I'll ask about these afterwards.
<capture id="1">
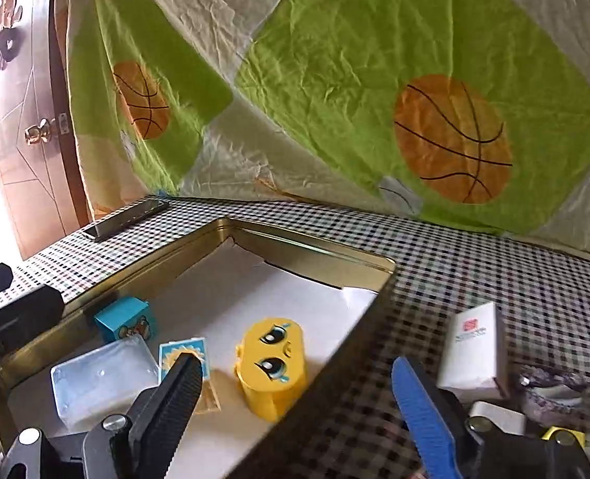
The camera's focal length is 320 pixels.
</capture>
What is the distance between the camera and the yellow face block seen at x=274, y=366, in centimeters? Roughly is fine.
Roughly 17 cm.

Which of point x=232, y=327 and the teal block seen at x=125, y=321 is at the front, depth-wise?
The teal block seen at x=125, y=321.

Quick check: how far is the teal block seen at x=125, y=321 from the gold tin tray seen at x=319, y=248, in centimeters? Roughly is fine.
Roughly 18 cm.

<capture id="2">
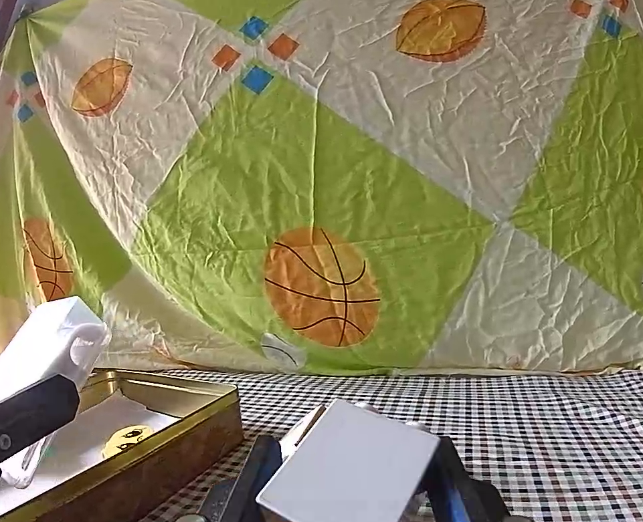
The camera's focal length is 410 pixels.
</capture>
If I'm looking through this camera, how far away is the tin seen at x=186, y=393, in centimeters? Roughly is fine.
Roughly 40 cm.

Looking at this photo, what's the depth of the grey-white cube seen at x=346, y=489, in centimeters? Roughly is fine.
Roughly 8 cm.

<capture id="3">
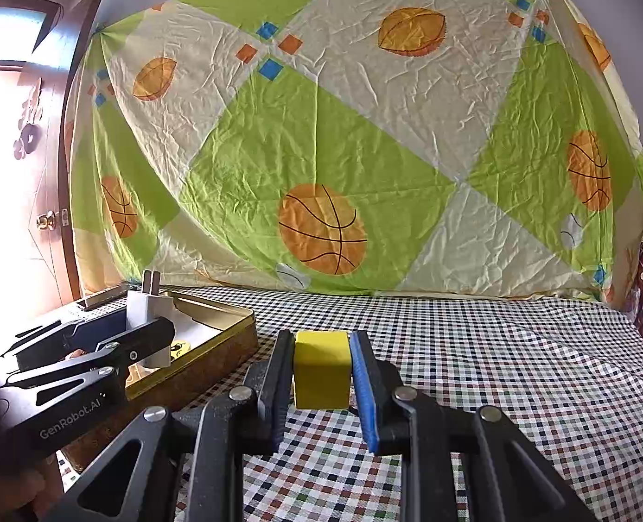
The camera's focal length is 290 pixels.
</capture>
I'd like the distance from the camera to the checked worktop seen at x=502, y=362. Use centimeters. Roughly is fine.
Roughly 28 cm.

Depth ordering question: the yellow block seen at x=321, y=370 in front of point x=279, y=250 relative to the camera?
Yes.

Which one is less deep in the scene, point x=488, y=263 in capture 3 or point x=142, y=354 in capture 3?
Point x=142, y=354 in capture 3.

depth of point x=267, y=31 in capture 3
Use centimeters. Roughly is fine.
Roughly 42 cm.

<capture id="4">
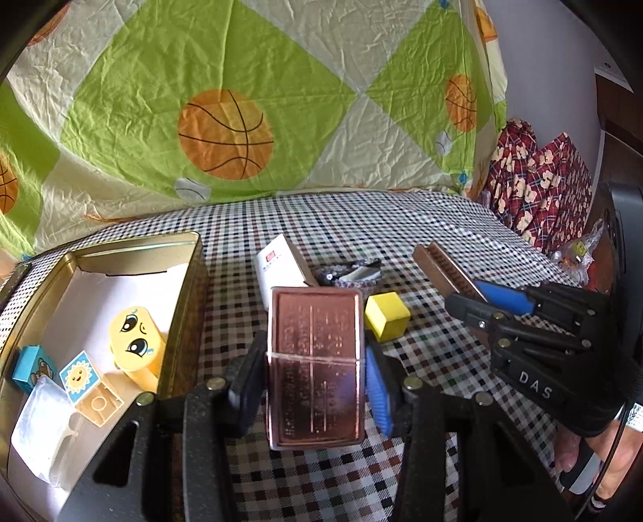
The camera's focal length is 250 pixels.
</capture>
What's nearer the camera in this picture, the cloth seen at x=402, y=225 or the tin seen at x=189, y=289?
The tin.

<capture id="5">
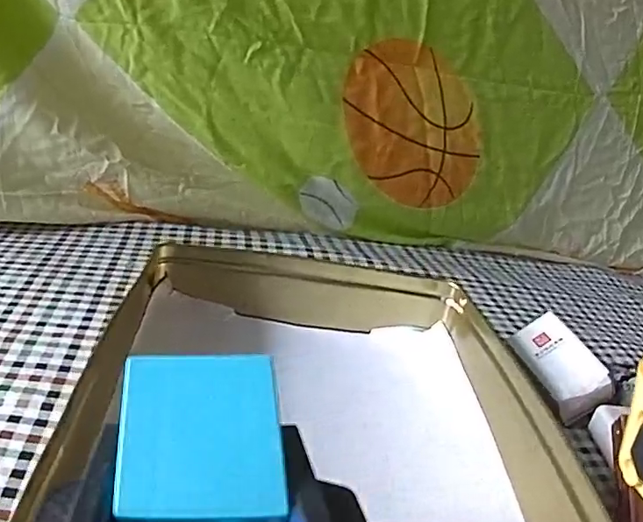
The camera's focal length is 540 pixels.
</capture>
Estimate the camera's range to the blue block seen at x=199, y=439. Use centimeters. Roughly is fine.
Roughly 9 cm.

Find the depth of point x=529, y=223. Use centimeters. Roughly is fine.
Roughly 58 cm.

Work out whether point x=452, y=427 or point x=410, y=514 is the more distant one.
Point x=452, y=427.

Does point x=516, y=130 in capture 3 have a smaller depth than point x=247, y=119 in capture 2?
Yes.

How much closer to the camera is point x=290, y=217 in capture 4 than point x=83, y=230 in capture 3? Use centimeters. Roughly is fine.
22 cm.

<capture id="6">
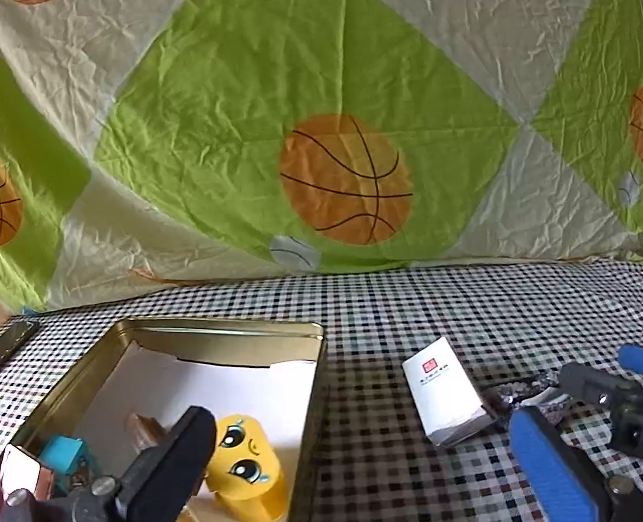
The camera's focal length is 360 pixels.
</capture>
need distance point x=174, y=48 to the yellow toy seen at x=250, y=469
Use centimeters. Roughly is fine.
Roughly 40 cm.

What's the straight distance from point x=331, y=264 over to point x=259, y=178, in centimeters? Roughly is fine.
Roughly 15 cm.

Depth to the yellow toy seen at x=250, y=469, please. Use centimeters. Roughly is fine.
Roughly 16 cm.

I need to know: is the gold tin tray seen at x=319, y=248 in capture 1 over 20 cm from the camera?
Yes.

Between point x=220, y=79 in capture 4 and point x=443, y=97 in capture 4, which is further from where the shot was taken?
Point x=443, y=97 in capture 4.

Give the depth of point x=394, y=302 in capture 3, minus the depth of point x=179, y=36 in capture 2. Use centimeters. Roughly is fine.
-10 cm.

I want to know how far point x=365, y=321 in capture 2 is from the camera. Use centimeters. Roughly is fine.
Roughly 53 cm.

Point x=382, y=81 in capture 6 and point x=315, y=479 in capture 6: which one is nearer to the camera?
Point x=315, y=479 in capture 6.

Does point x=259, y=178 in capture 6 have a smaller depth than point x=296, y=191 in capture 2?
Yes.

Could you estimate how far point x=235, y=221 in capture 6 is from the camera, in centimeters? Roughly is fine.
Roughly 42 cm.

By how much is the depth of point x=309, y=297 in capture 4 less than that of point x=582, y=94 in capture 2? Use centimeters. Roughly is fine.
36 cm.

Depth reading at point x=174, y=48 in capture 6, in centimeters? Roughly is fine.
Roughly 32 cm.

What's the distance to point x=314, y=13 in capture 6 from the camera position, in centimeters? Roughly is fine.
Roughly 33 cm.

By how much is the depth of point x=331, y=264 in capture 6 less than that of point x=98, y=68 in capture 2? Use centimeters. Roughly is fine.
16 cm.

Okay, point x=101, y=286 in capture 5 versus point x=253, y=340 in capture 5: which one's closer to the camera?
Point x=253, y=340 in capture 5.

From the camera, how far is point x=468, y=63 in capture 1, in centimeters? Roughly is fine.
Roughly 29 cm.

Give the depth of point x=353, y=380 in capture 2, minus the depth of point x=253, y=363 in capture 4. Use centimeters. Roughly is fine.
46 cm.

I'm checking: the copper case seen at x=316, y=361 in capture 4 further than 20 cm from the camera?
No.

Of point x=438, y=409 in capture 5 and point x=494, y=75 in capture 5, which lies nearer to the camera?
Point x=438, y=409 in capture 5.

